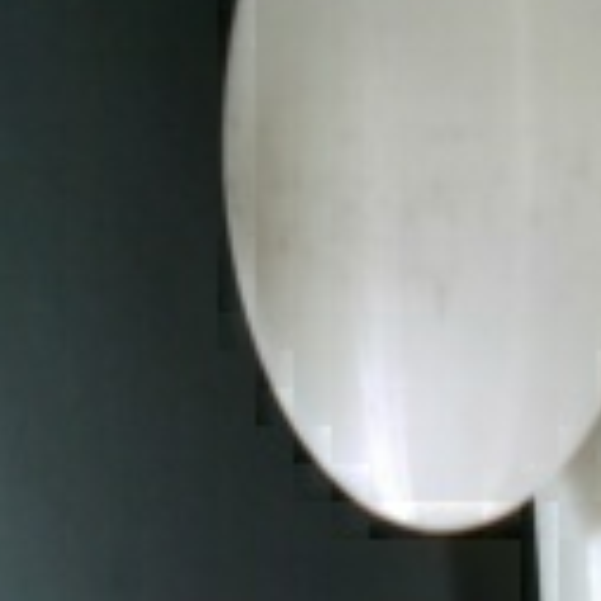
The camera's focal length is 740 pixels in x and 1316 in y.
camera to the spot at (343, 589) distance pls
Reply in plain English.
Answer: The estimated depth of the spot at (343, 589) from the camera is 15.5 centimetres.
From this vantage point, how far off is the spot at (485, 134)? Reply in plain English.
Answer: The range from the camera to the spot at (485, 134) is 7.9 centimetres.
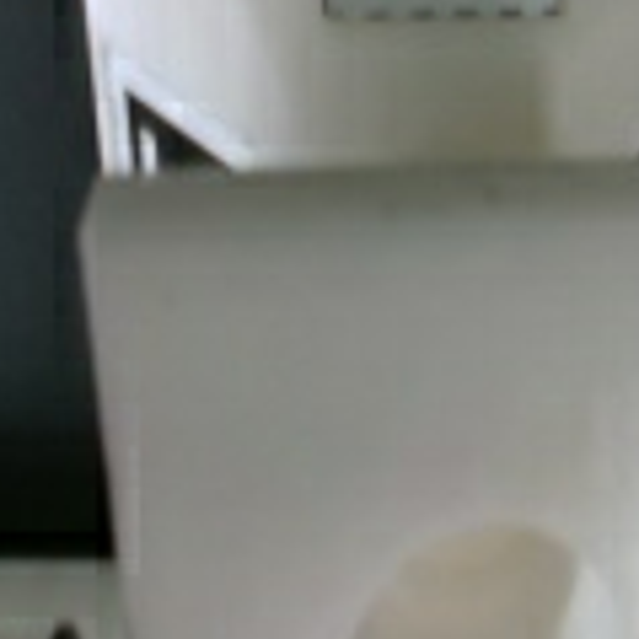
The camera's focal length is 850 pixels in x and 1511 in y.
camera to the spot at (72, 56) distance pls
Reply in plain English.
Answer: The estimated depth of the spot at (72, 56) from the camera is 11.9 centimetres.
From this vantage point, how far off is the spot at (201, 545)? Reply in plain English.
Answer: The range from the camera to the spot at (201, 545) is 6.5 centimetres.
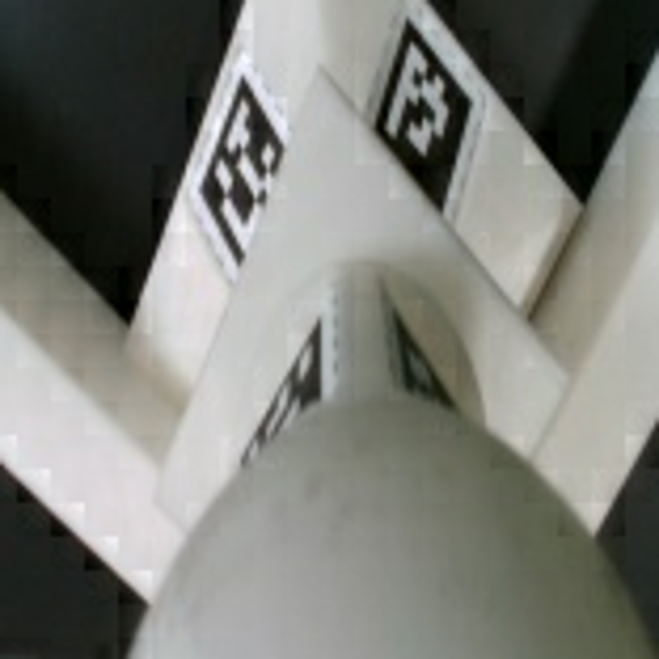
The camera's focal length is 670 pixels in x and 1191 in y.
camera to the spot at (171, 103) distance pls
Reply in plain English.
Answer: The estimated depth of the spot at (171, 103) from the camera is 17.3 centimetres.
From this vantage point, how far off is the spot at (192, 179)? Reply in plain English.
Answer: The range from the camera to the spot at (192, 179) is 16.9 centimetres.
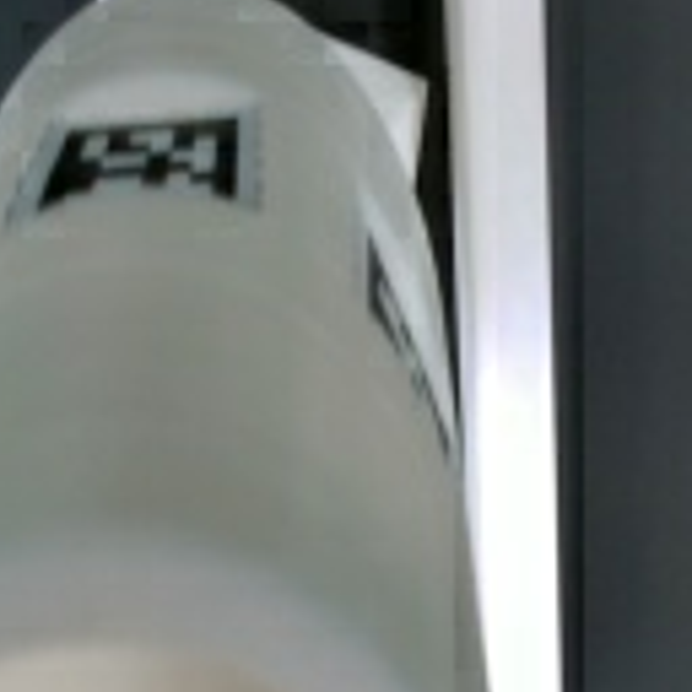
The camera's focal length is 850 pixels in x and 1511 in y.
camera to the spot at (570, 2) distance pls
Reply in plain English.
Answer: The estimated depth of the spot at (570, 2) from the camera is 24.0 centimetres.
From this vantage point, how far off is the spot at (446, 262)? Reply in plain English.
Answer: The range from the camera to the spot at (446, 262) is 24.5 centimetres.
